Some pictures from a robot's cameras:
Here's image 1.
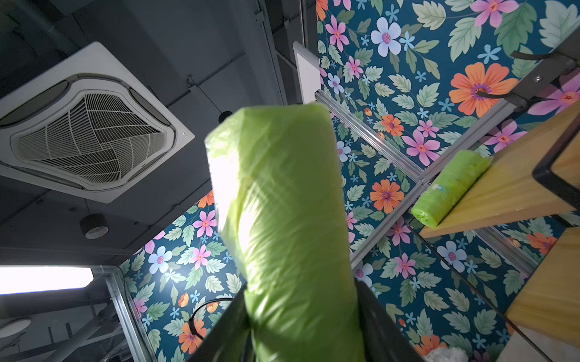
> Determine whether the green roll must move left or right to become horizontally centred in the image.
left
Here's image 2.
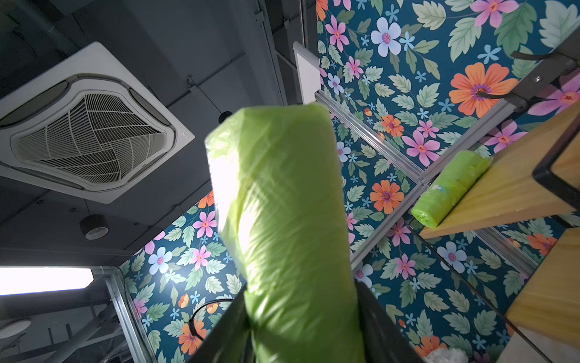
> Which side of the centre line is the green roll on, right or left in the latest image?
right
